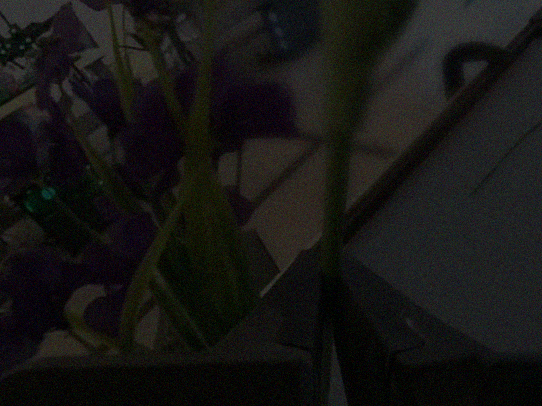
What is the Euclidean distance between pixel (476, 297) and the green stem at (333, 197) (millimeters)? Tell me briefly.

Looks like 328mm.

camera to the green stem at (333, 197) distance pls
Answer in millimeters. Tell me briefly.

Approximately 88mm.

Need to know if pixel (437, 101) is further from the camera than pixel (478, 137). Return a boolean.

true

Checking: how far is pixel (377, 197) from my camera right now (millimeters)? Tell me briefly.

About 490mm from the camera.

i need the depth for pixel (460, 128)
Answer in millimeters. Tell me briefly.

Estimated at 546mm.

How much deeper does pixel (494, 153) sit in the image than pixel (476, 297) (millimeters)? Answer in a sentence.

Pixel (494, 153) sits 130mm further back.

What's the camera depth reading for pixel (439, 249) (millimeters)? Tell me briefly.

411mm or so.

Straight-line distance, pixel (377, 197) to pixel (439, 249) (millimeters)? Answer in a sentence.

I'd say 105mm.

